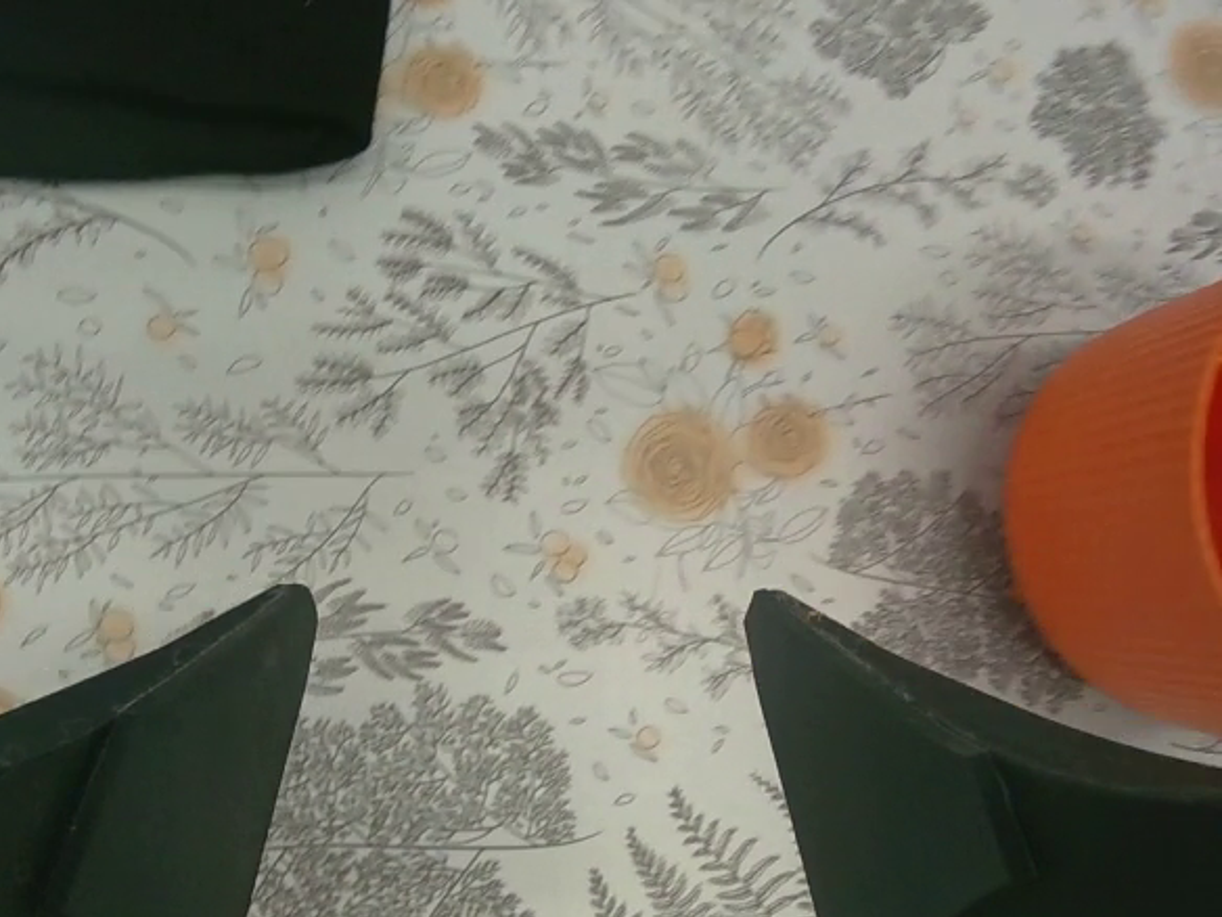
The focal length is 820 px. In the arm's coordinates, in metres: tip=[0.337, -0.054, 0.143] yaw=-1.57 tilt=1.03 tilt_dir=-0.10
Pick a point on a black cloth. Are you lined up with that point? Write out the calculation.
Black cloth: at (5, 88)
Going straight down, the gripper lands at: (471, 618)
Error right in the image ≈ -0.153 m
Error up in the image ≈ 0.164 m
Image right, in the arm's axes = (cos(yaw), sin(yaw)) = (cos(-1.57), sin(-1.57)) = (0.001, -1.000)
Image up, in the arm's axes = (-sin(yaw), cos(yaw)) = (1.000, 0.001)
Move = error right * image right + error up * image up = -0.153 * (0.001, -1.000) + 0.164 * (1.000, 0.001) = (0.164, 0.153) m
Goal = tip + move = (0.337, -0.054) + (0.164, 0.153) = (0.501, 0.099) m
Length of the move = sqrt(0.164^2 + 0.153^2) = 0.224 m
Lined up (within 0.02 m)? 0.224 >= 0.02, so no
